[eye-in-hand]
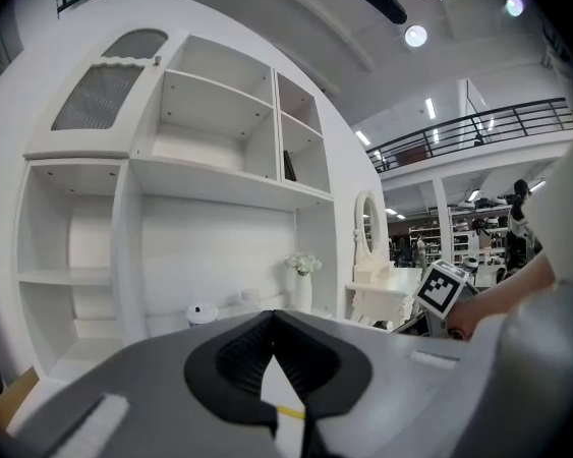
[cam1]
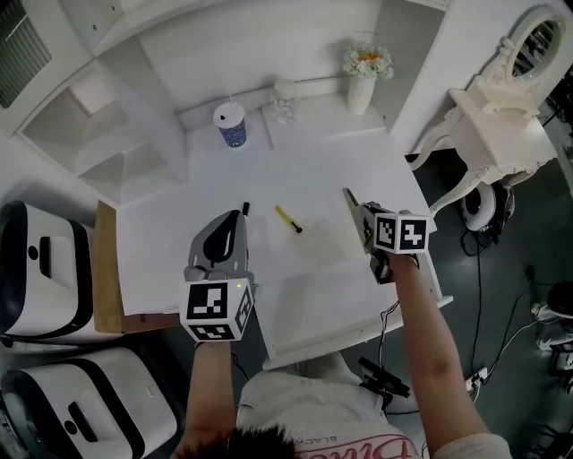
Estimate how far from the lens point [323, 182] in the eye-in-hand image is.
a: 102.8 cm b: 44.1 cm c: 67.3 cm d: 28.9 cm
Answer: c
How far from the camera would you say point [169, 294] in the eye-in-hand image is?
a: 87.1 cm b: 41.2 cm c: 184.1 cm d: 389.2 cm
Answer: b
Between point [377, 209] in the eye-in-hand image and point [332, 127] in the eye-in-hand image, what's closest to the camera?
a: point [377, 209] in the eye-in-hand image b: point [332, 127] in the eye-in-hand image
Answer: b
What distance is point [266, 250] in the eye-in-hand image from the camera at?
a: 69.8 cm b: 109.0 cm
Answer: a
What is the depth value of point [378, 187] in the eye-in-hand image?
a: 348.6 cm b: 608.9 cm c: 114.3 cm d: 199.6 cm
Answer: d
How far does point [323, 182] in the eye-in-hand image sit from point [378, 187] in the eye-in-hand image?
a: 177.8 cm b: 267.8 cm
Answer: a
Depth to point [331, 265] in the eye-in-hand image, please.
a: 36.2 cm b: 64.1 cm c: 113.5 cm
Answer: b
